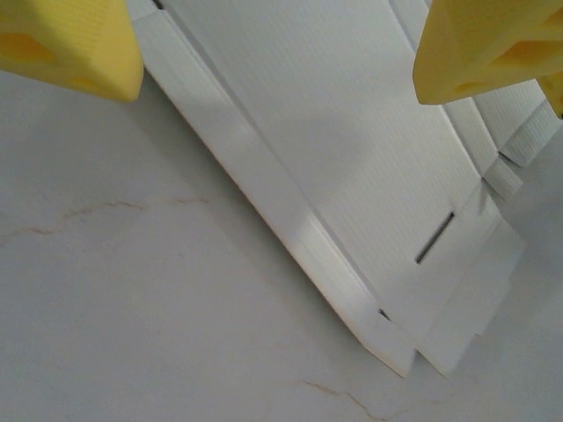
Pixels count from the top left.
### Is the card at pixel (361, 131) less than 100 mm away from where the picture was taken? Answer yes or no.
No.

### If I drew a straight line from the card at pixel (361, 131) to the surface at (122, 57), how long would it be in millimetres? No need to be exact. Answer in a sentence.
It comes to 152 mm.

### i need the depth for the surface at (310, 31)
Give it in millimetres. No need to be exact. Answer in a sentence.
I'd estimate 193 mm.

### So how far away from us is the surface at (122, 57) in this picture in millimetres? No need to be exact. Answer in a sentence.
That's 84 mm.

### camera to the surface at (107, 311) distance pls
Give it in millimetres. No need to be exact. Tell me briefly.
Depth: 152 mm.

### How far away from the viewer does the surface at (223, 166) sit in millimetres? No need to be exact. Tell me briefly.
Approximately 173 mm.

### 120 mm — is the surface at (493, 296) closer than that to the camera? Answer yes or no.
No.

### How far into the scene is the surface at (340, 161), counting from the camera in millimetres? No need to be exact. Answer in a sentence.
The depth is 203 mm.

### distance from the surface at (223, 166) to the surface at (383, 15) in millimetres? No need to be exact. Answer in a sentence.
I get 143 mm.

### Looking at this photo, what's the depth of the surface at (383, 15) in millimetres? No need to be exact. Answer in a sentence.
It's 215 mm away.

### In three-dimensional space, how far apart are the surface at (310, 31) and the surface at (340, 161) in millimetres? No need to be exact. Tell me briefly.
75 mm or so.

